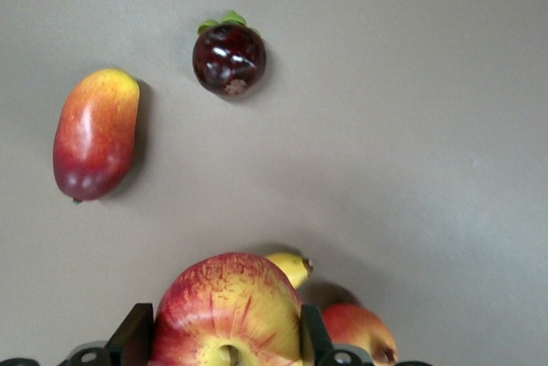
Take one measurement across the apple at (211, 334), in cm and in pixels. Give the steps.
Real span ≈ 5.8 cm
Endpoints: (154, 334), (299, 334)
Span in pixels = 299 − 154 = 145 px
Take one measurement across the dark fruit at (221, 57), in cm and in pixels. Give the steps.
Real span ≈ 5.8 cm
Endpoints: (193, 70), (261, 41)
Span in pixels = √((261 − 193)² + (70 − 41)²) = 74 px
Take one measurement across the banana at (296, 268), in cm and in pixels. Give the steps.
Real span ≈ 3.4 cm
Endpoints: (282, 251), (306, 279)
Span in pixels = √((306 − 282)² + (279 − 251)²) = 37 px
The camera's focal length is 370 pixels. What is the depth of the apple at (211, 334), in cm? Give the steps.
Distance from the camera = focal length × real span / span in pixels = 370 × 5.8 / 145 = 14.8 cm
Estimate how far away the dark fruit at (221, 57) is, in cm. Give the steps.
Distance from the camera = focal length × real span / span in pixels = 370 × 5.8 / 74 = 29.0 cm
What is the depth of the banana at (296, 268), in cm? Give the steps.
Distance from the camera = focal length × real span / span in pixels = 370 × 3.4 / 37 = 34.0 cm
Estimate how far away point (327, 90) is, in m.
0.328
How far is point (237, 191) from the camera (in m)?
0.353
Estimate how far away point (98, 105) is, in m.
0.298
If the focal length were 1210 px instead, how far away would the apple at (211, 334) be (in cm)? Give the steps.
Distance from the camera = focal length × real span / span in pixels = 1210 × 5.8 / 145 = 48.4 cm
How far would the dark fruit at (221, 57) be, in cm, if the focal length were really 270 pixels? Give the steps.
Distance from the camera = focal length × real span / span in pixels = 270 × 5.8 / 74 = 21.2 cm
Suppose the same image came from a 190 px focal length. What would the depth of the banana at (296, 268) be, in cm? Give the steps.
Distance from the camera = focal length × real span / span in pixels = 190 × 3.4 / 37 = 17.5 cm
